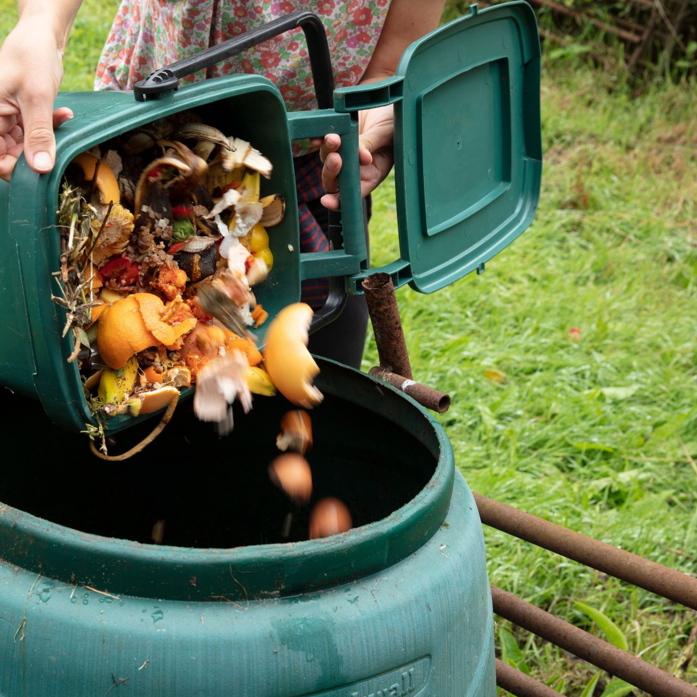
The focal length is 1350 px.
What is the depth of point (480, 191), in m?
1.177
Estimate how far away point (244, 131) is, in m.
1.027
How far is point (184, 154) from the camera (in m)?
0.963
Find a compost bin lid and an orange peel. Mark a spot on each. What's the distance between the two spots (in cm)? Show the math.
Compost bin lid: at (463, 142), depth ≈ 113.0 cm
Orange peel: at (293, 355), depth ≈ 96.2 cm
Difference across the image ≈ 24.0 cm
Depth difference = 113.0 - 96.2 = 16.8 cm
Distance = √(difference across the image² + depth difference²) = √(24.0² + 16.8²) = 29.3 cm
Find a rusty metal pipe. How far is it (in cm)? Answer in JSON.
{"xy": [386, 323], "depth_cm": 112.0}
